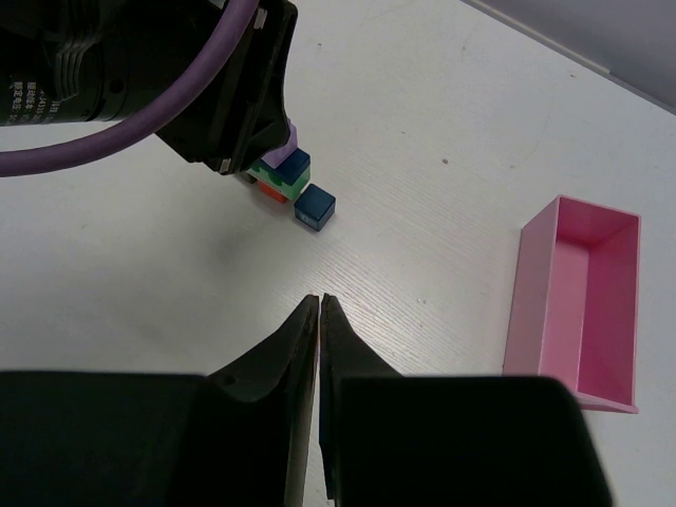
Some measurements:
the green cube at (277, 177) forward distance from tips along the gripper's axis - 205 mm.
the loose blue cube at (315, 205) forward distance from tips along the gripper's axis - 206 mm.
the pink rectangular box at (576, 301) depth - 399 mm.
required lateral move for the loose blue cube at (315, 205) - Left.
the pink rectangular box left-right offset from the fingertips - Right by 237 mm.
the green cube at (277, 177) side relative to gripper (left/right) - Left.
